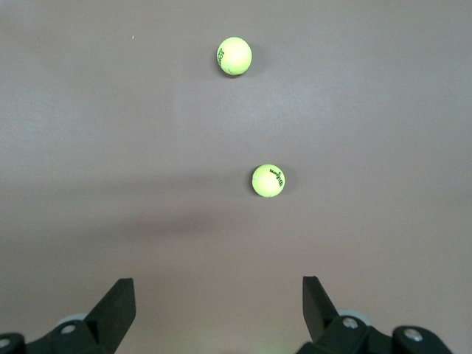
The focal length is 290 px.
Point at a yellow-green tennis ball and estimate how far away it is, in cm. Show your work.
Pixel: (233, 54)
Edge pixels: (218, 48), (250, 64)
Apparent span = √((250 − 218)² + (64 − 48)²) = 36 px
Actual span ≈ 6.6 cm
Distance = focal length × actual span ÷ apparent span = 290 × 6.6 ÷ 36 = 53.2 cm
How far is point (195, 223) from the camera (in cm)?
64.1
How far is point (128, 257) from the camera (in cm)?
65.0
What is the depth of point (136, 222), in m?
0.64
